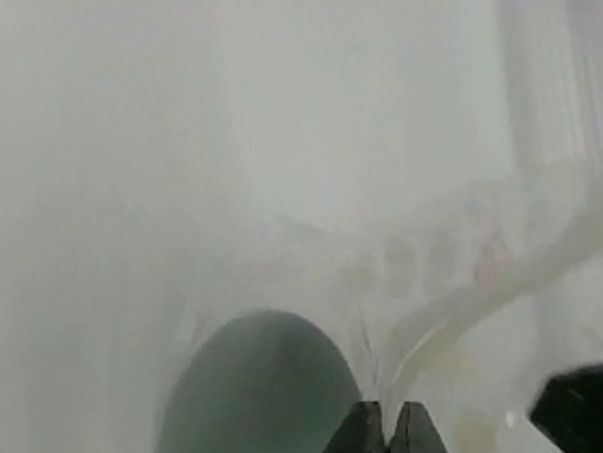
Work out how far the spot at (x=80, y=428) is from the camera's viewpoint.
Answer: 0.306 meters
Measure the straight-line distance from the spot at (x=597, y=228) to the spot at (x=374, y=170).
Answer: 0.125 meters
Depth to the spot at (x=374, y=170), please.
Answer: 0.392 meters
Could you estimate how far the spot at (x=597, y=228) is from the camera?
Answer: 0.422 meters
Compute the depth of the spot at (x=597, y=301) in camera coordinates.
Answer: 0.405 meters
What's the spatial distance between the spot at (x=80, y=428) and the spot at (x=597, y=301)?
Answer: 0.251 meters
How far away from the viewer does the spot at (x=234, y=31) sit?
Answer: 0.397 meters
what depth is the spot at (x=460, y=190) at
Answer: 0.404 meters
